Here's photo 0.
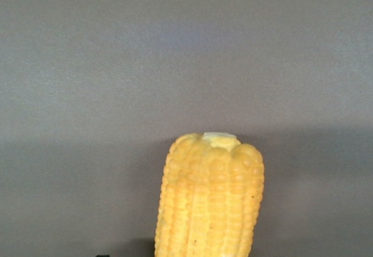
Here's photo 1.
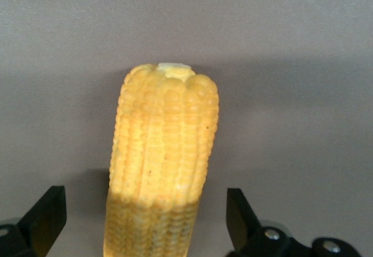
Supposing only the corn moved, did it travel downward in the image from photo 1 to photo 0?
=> Yes.
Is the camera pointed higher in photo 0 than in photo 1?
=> Yes.
